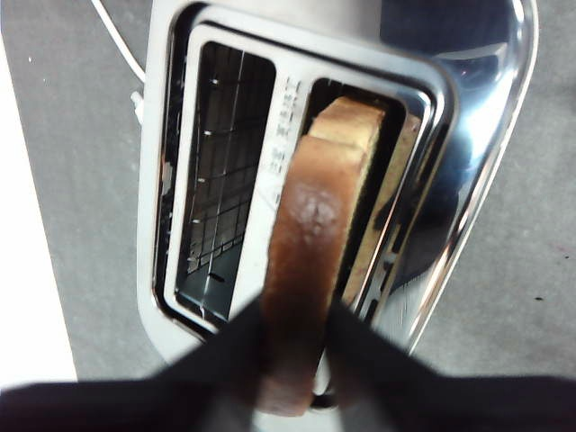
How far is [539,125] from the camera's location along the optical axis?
0.910 feet

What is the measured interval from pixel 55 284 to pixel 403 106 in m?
0.68

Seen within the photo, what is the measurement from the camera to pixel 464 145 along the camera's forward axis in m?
0.13

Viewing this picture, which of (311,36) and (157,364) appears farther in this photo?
(157,364)

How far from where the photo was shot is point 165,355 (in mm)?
247

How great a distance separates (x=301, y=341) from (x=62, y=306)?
70.8cm

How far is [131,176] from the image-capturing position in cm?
49.1

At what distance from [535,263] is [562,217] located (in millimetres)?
40

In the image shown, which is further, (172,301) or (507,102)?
(172,301)

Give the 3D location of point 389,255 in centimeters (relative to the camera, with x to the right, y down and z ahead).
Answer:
(3.6, 1.5, 15.6)

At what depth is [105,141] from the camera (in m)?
0.49

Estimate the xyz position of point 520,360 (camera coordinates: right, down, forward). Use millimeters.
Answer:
(184, 118, 336)

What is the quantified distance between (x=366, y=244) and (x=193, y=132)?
0.10 meters

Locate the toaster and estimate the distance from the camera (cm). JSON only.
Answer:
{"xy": [468, 162], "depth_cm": 13.6}

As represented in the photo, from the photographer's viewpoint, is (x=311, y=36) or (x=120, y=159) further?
(x=120, y=159)

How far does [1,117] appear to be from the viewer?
531 mm

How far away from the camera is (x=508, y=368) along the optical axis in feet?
1.13

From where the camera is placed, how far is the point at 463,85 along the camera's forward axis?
0.418 feet
